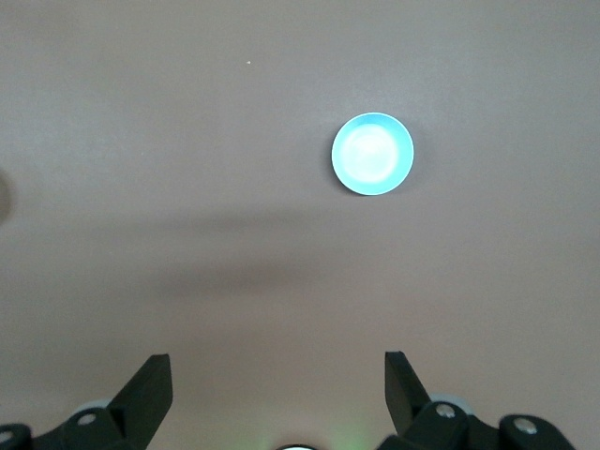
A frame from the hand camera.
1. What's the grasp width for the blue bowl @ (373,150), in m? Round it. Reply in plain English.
The estimated width of the blue bowl @ (373,150) is 0.12 meters.
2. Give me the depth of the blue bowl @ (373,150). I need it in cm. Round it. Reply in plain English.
In this image, the depth of the blue bowl @ (373,150) is roughly 57 centimeters.
